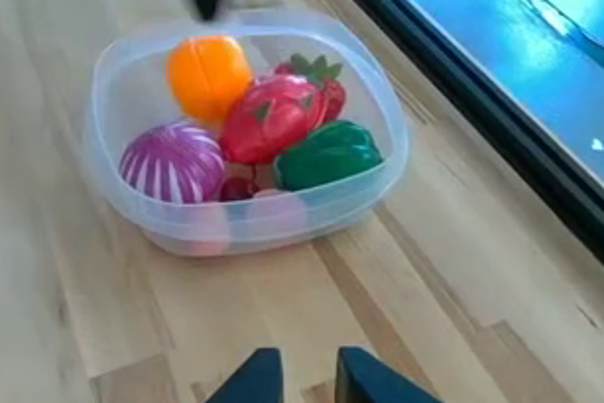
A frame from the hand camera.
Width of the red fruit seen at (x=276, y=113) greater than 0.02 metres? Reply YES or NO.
YES
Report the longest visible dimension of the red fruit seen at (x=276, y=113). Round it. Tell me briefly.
Around 0.06 metres, longest side.
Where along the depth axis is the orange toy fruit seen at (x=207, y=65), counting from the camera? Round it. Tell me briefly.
Around 0.38 metres.
